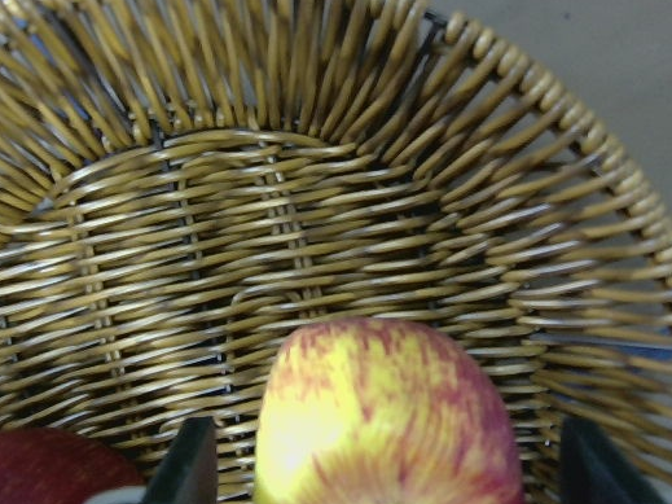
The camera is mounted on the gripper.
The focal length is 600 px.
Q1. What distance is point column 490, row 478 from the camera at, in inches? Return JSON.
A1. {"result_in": 4.8}

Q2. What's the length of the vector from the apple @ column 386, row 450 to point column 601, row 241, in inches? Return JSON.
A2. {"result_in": 3.3}

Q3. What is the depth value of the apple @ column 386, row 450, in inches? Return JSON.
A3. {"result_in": 4.6}

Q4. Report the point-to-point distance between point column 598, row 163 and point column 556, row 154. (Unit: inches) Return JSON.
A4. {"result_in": 0.4}

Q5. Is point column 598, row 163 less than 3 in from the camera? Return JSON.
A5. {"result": false}

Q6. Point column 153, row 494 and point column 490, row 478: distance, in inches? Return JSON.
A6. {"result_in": 2.6}

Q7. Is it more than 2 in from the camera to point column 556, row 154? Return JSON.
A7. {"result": true}

